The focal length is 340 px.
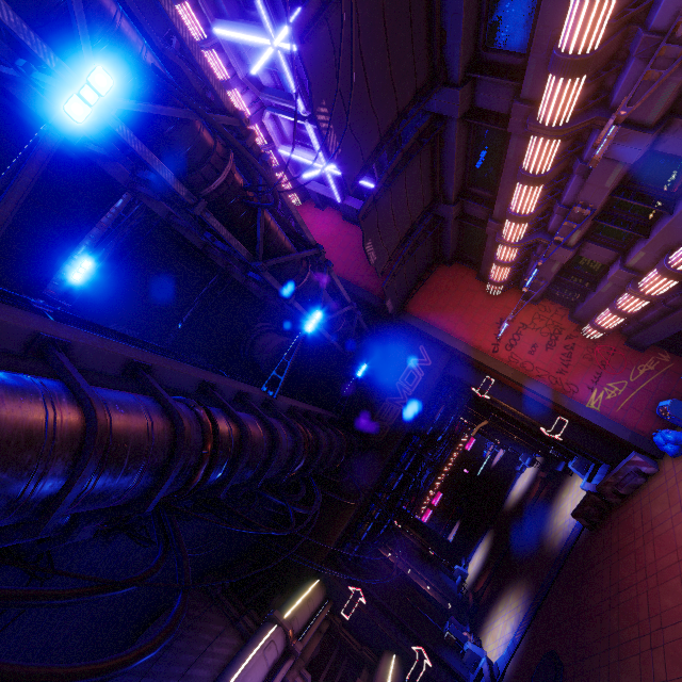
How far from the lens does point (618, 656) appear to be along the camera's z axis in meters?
10.3

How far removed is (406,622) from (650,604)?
12321mm

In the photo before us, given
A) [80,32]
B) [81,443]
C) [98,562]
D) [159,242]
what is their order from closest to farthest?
[81,443] → [80,32] → [98,562] → [159,242]

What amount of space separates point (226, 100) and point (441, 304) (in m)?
14.0

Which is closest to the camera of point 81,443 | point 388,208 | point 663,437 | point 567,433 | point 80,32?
point 81,443

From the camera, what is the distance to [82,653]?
10.1 meters

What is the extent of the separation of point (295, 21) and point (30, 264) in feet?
31.6

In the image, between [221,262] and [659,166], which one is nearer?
[659,166]

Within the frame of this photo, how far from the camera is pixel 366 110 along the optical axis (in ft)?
27.0

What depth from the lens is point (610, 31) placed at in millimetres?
6633

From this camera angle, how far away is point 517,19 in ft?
26.3

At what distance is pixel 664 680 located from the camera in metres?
8.59

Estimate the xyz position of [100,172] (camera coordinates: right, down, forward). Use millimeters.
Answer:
(-6909, -4856, 9805)

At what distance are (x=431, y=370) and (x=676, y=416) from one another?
9.93m

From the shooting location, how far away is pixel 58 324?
5219 mm

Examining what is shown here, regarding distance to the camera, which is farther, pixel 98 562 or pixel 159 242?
pixel 159 242

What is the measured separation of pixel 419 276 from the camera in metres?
18.4

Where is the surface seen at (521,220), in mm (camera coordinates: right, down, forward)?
(6178, -4137, 11664)

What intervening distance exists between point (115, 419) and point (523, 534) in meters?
26.7

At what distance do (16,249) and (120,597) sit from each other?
10516mm

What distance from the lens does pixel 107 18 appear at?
4965 mm

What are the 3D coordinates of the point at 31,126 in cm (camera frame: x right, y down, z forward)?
(-738, -512, 813)

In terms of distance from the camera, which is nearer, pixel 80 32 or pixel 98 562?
pixel 80 32
